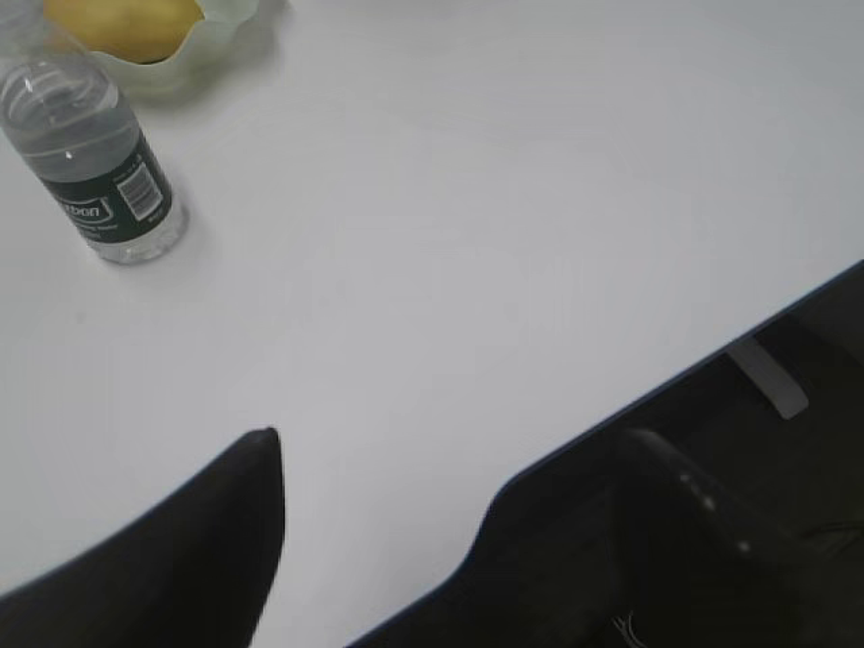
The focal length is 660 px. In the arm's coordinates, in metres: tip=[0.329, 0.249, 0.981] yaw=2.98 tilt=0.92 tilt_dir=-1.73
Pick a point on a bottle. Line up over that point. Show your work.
Bottle: pixel (68, 118)
Spot straight below the gripper: (439, 627)
Gap right in the picture ≈ -0.179 m
Gap up in the picture ≈ 0.205 m
Picture right, in the arm's axes = (cos(yaw), sin(yaw)) = (cos(2.98), sin(2.98)) = (-0.987, 0.161)
Picture up, in the arm's axes = (-sin(yaw), cos(yaw)) = (-0.161, -0.987)
Move = gap right · picture right + gap up · picture up = -0.179 · (-0.987, 0.161) + 0.205 · (-0.161, -0.987) = (0.144, -0.231) m
Goal = tip + move = (0.329, 0.249) + (0.144, -0.231) = (0.473, 0.018) m
Distance to move = √(0.144² + (-0.231)²) = 0.272 m
Lined up before the move (within 0.02 m)? 0.272 ≥ 0.02, so no
